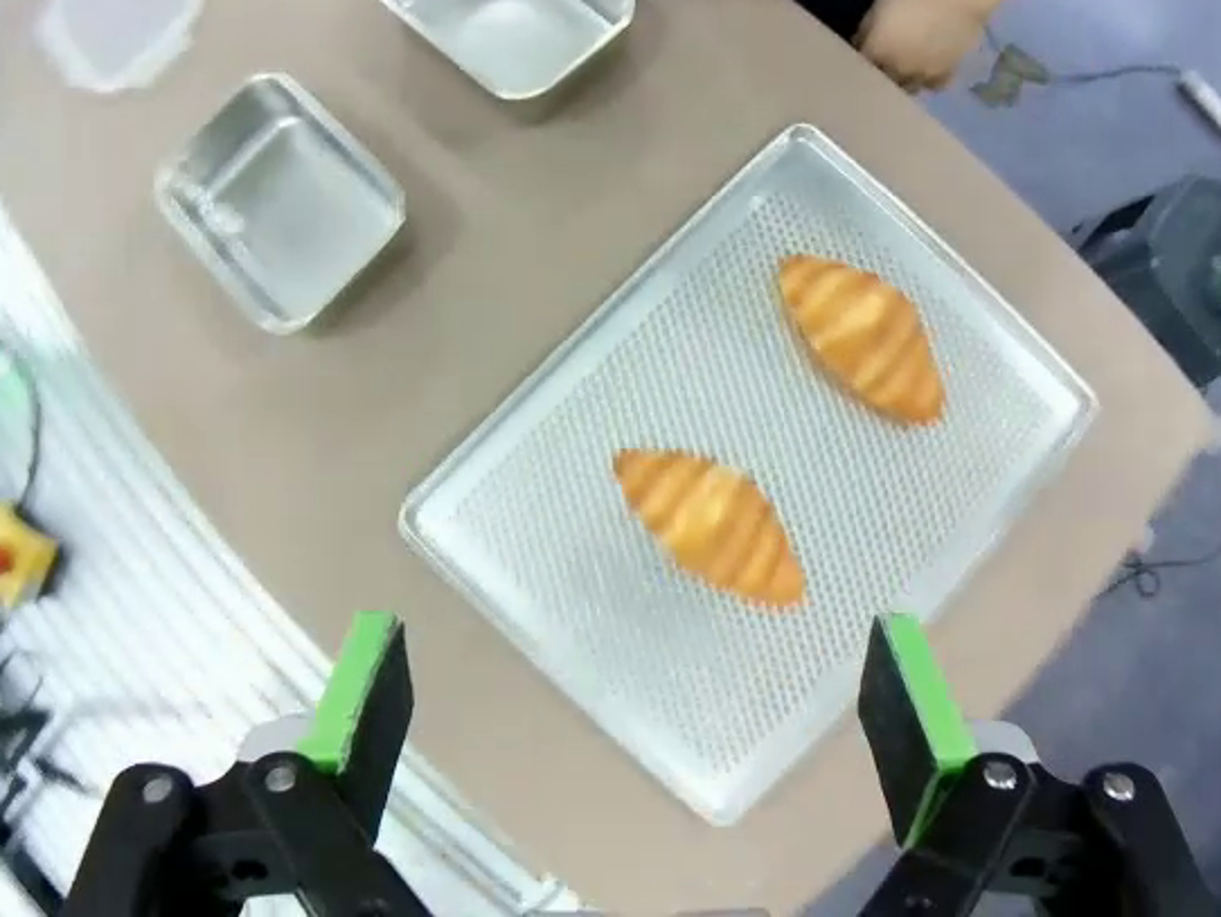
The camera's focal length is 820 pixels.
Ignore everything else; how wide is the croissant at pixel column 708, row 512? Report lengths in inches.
About 2.6 in, judging by the image.

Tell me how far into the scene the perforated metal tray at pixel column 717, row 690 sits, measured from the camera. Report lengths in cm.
Around 51.4 cm.

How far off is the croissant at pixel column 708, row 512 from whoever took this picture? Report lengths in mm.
The depth is 484 mm.

